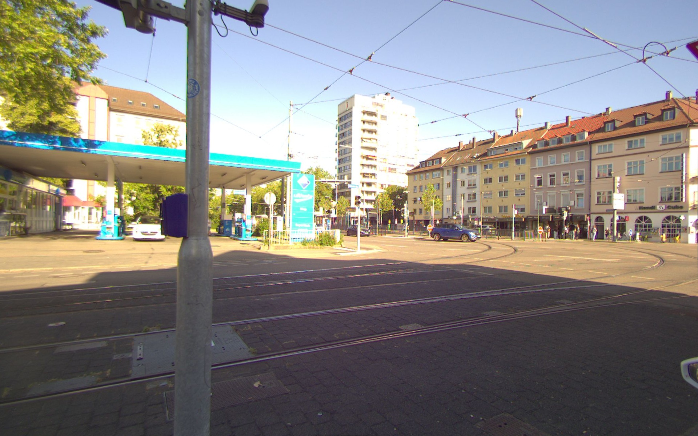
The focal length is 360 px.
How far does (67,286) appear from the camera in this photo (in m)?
7.08

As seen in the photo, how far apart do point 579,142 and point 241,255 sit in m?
59.1

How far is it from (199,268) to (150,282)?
2.51 m

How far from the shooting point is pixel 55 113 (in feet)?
143

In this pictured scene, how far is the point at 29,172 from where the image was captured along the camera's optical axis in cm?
2686

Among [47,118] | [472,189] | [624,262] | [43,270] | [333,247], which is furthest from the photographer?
[472,189]

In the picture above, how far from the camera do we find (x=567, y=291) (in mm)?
7288

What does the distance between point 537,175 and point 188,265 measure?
63.8 meters

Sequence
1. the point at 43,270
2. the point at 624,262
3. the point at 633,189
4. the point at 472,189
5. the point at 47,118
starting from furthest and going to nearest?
the point at 472,189 > the point at 633,189 > the point at 47,118 > the point at 624,262 > the point at 43,270

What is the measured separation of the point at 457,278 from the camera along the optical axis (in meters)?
8.60

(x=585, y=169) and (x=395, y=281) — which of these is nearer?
(x=395, y=281)

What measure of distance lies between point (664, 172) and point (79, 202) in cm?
7564

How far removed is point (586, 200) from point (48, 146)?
6336 cm

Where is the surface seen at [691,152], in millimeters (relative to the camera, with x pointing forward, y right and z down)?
(44726, 42444, -8191)

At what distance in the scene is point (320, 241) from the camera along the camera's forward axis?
1942 cm

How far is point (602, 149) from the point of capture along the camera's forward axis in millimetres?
53216

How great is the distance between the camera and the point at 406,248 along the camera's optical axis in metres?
19.2

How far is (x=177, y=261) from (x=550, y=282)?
11.8m

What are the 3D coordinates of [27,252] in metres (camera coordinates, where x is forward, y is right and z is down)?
(13.85, -12.54, 1.18)

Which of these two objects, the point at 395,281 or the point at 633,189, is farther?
the point at 633,189

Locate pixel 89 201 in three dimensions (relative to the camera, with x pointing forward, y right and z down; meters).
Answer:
(45.76, -33.55, -2.35)

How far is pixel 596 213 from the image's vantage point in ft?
183

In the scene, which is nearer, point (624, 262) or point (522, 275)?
point (522, 275)
